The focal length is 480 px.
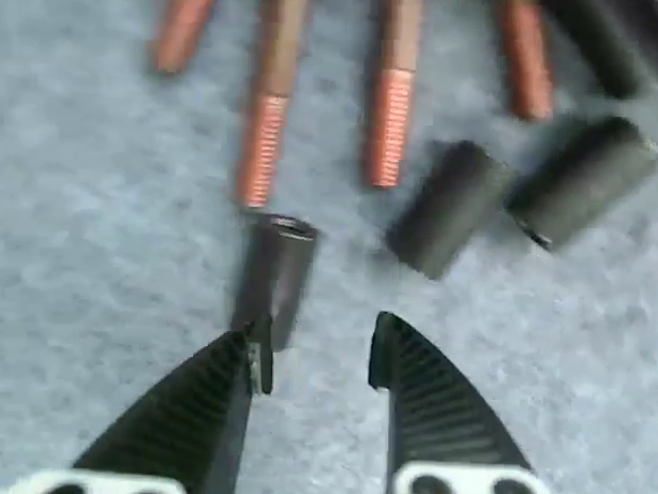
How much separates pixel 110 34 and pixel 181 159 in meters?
0.034

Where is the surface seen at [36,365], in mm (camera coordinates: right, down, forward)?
(-88, 36, 148)

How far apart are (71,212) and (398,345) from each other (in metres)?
0.096

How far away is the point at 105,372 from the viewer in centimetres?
14.8

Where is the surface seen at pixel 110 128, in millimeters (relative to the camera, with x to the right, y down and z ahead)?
(-57, -31, 129)

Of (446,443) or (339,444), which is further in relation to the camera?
(339,444)

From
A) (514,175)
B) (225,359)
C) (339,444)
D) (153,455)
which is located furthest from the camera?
(339,444)

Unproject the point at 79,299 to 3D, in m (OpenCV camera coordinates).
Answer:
(-0.072, 0.015, 0.142)

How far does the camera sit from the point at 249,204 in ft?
0.416

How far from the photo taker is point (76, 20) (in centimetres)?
12.2

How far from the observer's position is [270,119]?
0.117 metres

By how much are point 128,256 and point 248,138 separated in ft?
0.166

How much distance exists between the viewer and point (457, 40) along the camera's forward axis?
12.2 cm

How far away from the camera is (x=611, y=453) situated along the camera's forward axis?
0.158 m

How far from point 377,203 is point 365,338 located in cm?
4.1

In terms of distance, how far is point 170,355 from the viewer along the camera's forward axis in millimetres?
146

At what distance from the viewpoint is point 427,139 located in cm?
12.8

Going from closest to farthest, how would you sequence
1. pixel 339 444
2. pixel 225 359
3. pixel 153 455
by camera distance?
pixel 153 455 → pixel 225 359 → pixel 339 444

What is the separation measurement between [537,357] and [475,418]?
6.8cm

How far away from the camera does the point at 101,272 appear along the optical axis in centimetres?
14.0

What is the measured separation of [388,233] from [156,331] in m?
0.074

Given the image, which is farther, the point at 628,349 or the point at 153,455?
the point at 628,349

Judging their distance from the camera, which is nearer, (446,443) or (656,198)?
(446,443)
